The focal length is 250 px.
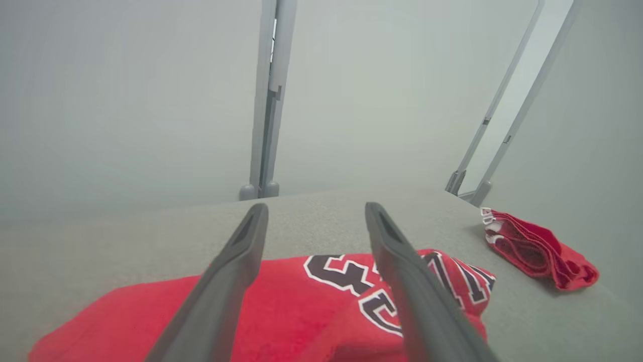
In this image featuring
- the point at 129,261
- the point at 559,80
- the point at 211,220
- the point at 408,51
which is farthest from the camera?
the point at 559,80

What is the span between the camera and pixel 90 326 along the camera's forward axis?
0.167 metres

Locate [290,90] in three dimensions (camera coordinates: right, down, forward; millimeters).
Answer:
(-73, -250, 606)

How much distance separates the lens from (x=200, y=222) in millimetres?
320

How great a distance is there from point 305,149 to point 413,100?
0.412m

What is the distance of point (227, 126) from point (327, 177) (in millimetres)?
357

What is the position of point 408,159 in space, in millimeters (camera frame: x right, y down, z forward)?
(348, -130, 974)

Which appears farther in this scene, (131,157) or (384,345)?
(131,157)

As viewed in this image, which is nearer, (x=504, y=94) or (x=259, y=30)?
(x=259, y=30)

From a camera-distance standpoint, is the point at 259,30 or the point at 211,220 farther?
the point at 259,30

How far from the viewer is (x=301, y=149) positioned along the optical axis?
2.331ft

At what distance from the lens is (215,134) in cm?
56.5

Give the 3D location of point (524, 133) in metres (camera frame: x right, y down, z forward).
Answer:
(0.821, -0.233, 0.966)

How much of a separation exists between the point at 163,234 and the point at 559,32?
53.58 inches

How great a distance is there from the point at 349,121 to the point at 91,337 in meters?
0.700

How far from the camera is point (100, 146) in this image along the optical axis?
45.8 centimetres

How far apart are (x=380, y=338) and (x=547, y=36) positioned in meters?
1.301

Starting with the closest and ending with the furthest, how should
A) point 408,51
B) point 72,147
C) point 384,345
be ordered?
point 384,345, point 72,147, point 408,51

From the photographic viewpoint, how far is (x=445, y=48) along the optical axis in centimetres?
77.4

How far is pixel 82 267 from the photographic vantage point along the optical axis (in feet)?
0.738

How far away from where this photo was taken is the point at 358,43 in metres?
0.624

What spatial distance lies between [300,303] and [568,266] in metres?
0.372

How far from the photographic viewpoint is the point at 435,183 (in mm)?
1168
